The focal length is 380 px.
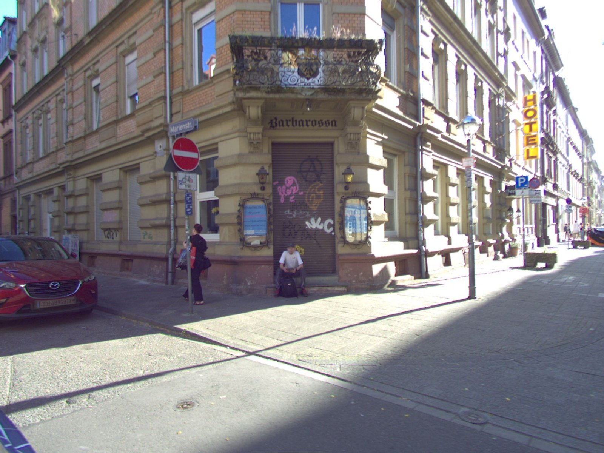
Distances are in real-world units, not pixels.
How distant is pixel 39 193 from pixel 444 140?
19.4 m

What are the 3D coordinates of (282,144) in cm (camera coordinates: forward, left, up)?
(895, 47, 190)

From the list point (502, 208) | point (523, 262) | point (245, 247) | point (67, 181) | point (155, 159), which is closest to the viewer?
point (245, 247)

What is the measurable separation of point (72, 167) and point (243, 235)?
34.3 ft

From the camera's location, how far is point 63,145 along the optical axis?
16.4 meters

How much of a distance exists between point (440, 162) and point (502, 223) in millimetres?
7417

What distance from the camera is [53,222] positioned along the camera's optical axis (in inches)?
732

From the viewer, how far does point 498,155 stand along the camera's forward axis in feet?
58.8

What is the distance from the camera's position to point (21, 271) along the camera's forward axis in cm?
600

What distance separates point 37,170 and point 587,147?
252ft

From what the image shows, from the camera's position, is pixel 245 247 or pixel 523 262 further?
pixel 523 262

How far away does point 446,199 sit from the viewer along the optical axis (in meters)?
12.9

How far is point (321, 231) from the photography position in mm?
9015

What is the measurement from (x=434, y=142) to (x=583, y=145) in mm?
59600

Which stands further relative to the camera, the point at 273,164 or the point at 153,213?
the point at 153,213

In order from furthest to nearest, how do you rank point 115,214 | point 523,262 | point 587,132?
point 587,132, point 523,262, point 115,214

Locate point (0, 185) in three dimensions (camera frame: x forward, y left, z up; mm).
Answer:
(23253, 19112, 2516)

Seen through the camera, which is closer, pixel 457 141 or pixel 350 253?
pixel 350 253

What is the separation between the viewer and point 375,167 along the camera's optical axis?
29.8 ft

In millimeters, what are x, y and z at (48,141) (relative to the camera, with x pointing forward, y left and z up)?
(17854, 12256, 3999)

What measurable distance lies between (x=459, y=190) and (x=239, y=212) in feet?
31.7

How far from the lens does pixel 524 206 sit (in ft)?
76.2

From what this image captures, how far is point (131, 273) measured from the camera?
37.2 feet
